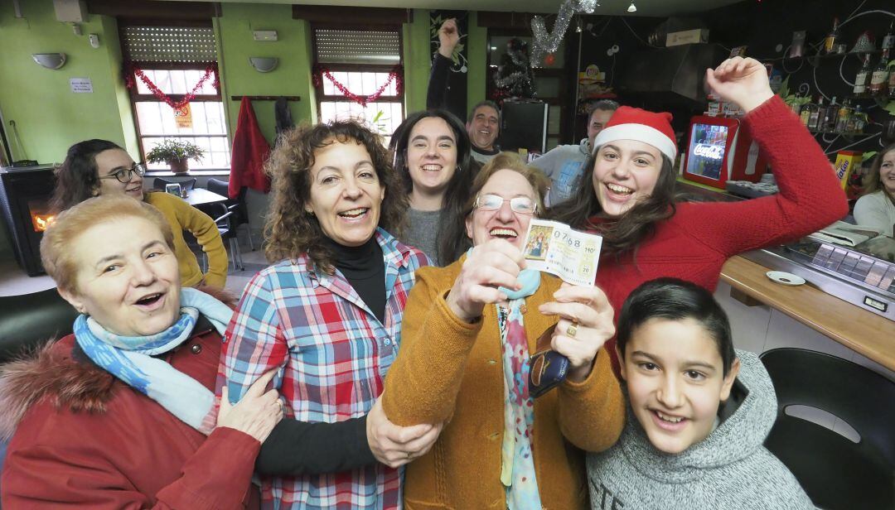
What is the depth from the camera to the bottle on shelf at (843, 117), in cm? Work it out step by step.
Edges: (847, 99), (840, 132)
Actual span across the view: about 33.6 cm
Span in the image = sqrt((847 - 840)^2 + (132 - 99)^2) = 34 px
Focal length: about 460 px
Distance from the camera = focal length * actual span / span in the image = 460 * 33.6 / 34 = 454.6 cm
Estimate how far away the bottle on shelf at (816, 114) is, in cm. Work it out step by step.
Edges: (819, 96), (815, 131)
Actual span across the view: about 36.0 cm
Span in the image = sqrt((819 - 815)^2 + (131 - 96)^2) = 35 px
Distance from the camera = focal length * actual span / span in the image = 460 * 36.0 / 35 = 473.1 cm
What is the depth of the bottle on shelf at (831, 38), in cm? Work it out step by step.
Edges: (836, 17), (828, 53)
Actual span across the view: about 37.4 cm
Span in the image = sqrt((836 - 828)^2 + (53 - 17)^2) = 37 px
Distance from the camera = focal length * actual span / span in the image = 460 * 37.4 / 37 = 465.0 cm
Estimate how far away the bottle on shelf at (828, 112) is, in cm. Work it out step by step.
Edges: (833, 96), (826, 132)
Actual span across the view: about 37.0 cm
Span in the image = sqrt((833 - 826)^2 + (132 - 96)^2) = 37 px
Distance from the camera = focal length * actual span / span in the image = 460 * 37.0 / 37 = 460.0 cm
